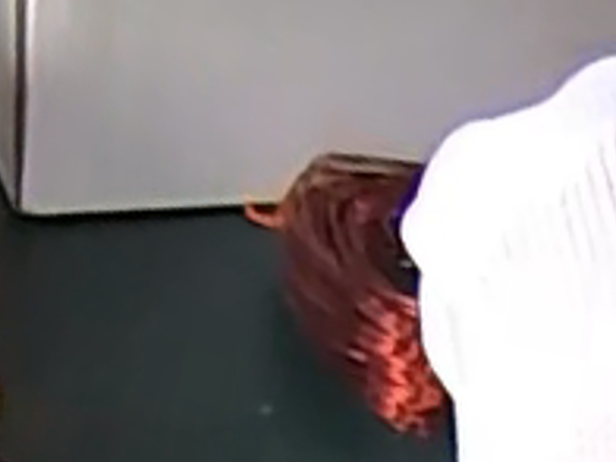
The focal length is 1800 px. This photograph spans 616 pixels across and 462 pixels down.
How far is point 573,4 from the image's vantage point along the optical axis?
0.515 meters

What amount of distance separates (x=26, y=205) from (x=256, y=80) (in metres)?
0.072

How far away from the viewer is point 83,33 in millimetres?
481

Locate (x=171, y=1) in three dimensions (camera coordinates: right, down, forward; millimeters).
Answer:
(-36, -61, 482)

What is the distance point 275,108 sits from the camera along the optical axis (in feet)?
1.652

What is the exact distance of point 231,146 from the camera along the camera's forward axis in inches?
19.92

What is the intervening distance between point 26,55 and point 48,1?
1.8 centimetres

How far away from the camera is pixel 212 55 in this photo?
1.620 ft

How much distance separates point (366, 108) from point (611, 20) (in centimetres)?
8.0

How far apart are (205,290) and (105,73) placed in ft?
0.214

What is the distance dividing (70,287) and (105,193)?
31 mm

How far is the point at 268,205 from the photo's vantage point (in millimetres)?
517

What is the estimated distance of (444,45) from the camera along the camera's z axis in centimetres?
50.6

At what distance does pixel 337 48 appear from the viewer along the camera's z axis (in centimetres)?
50.0

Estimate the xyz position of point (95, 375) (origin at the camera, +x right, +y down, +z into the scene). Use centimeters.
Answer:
(-5.3, 3.6, 45.4)

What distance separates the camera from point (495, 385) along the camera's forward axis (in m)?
0.215

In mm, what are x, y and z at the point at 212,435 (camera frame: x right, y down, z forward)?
(-22, 48, 425)
